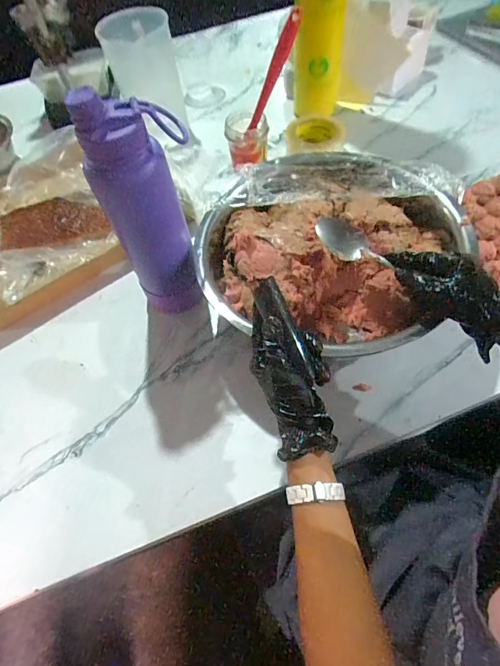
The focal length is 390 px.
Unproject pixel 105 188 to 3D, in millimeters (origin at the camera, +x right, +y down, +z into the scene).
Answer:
(-157, -157, 422)

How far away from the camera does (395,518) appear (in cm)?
45.5

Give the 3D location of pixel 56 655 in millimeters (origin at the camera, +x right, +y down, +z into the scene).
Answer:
(-442, 737, 889)

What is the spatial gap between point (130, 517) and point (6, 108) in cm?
100.1

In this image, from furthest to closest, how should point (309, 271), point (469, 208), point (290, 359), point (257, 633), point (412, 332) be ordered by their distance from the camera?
point (257, 633), point (469, 208), point (309, 271), point (412, 332), point (290, 359)

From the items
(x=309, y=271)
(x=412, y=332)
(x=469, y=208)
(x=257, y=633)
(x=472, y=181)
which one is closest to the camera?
(x=412, y=332)

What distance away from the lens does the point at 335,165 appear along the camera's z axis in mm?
582

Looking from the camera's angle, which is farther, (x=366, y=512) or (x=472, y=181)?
(x=472, y=181)

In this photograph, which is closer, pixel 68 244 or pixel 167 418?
pixel 167 418

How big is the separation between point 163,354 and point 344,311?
0.263m

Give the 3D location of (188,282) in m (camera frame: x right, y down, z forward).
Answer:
(-0.086, -0.070, 0.543)

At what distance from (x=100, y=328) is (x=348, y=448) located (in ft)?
1.300

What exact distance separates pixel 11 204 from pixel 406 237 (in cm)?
71.9

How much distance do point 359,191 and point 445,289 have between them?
0.230 metres

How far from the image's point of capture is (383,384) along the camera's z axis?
50.1 cm

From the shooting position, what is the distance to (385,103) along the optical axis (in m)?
0.846

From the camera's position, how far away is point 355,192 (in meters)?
0.545

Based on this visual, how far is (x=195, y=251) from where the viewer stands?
0.525 meters

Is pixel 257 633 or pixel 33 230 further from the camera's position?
pixel 257 633

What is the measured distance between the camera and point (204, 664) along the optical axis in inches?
33.39

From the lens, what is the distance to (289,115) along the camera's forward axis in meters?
0.836

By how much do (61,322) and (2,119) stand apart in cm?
51.9

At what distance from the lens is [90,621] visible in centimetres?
92.4
